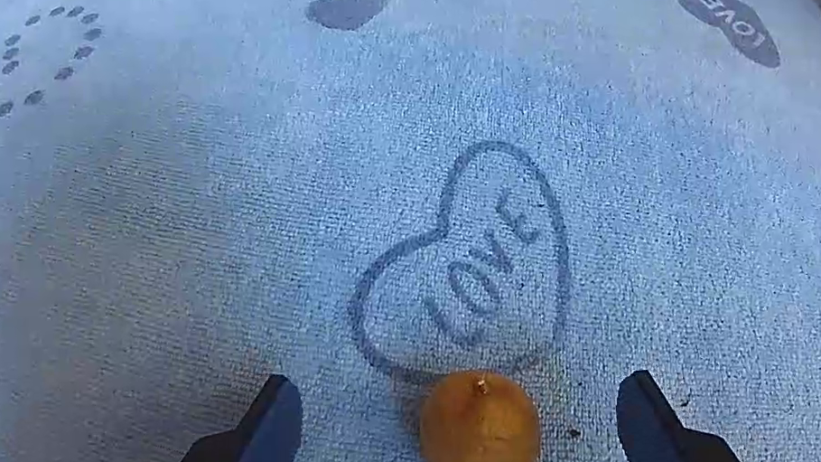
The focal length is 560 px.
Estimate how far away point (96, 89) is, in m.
0.163
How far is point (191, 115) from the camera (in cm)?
16.6
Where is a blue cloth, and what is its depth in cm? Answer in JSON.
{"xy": [552, 135], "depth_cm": 18.9}
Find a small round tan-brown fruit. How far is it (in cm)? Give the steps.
Location: (476, 420)
Edge pixels: (419, 435), (539, 435)
Size in pixels = 539 − 419 = 120 px
True size ≈ 2.5 cm
Depth = focal length × true size ÷ size in pixels = 560 × 2.5 ÷ 120 = 11.7 cm
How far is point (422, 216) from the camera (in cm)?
16.1
